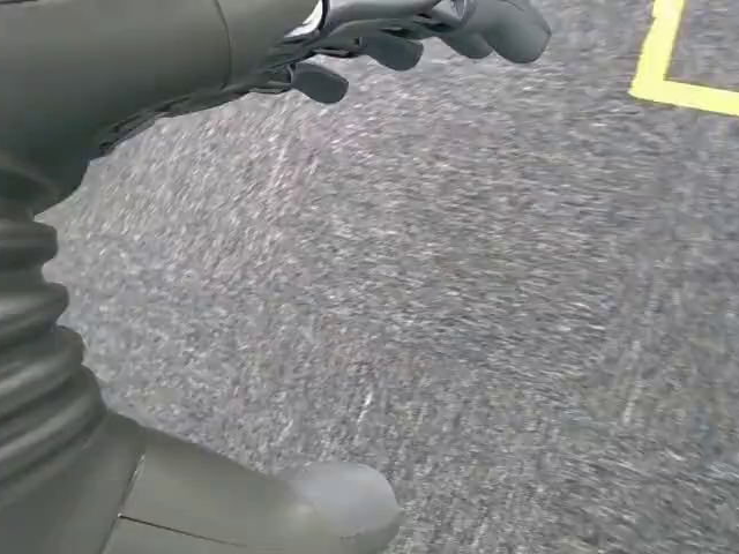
Calculate the distance from the surface at column 185, row 207 to the surface at column 517, row 334. In centimeters, please. Reply in plain English.
Just about 39.3 cm.

Quick one: depth of the surface at column 185, row 207 in centimeters? Reply in plain English.
The camera is 58.0 cm from the surface at column 185, row 207.

Say whether the surface at column 173, row 152 is located less than 100 cm from the camera that shot this. Reply YES or NO.
YES

I'd like the distance from the camera to the surface at column 211, row 262. In centimeters, please. Reply in plain English.
That's 54.8 cm.

Checking: how far is the surface at column 390, row 240 from my camera right now in centimeters? Reply in plain English.
About 48.7 cm from the camera.

From this vantage point, how far off is the surface at column 517, row 334 in centimeters? Reply in plain English.
Roughly 42.5 cm from the viewpoint.

